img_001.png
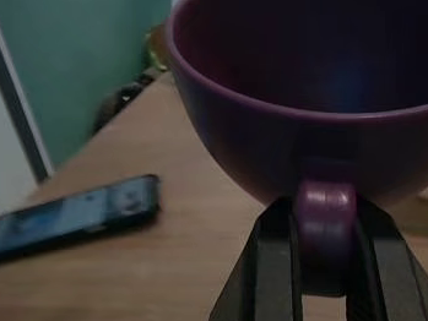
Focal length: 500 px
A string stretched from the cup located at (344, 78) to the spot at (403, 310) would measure 11.5 centimetres.
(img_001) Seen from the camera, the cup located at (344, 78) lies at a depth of 17.2 centimetres.
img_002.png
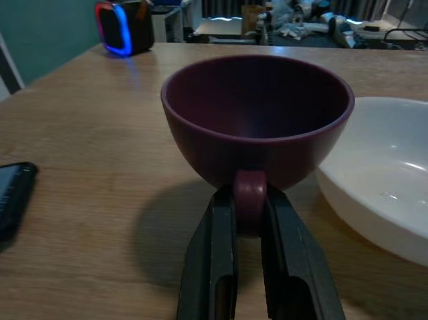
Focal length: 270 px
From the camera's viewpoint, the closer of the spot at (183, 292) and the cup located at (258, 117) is the spot at (183, 292).
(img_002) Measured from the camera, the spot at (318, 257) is 7.0 centimetres away.
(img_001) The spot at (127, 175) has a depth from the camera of 54.4 centimetres.
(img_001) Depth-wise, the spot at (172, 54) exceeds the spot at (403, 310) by 4.4 centimetres.
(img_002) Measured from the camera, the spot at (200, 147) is 11.0 centimetres away.
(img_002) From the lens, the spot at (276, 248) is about 7.3 centimetres away.
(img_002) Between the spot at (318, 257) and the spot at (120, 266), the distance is 12.9 centimetres.
